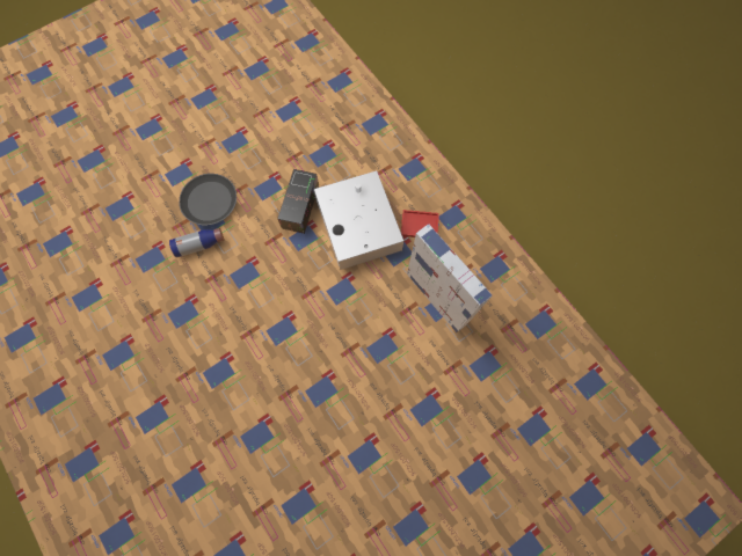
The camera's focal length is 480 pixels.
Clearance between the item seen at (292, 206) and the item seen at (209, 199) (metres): 0.119
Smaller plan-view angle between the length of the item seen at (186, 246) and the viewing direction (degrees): 71
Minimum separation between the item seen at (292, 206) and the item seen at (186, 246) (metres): 0.132
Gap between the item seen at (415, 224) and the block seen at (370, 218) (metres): 0.009
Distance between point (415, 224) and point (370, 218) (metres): 0.120
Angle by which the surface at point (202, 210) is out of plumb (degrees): 90
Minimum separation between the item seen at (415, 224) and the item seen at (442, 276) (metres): 0.072
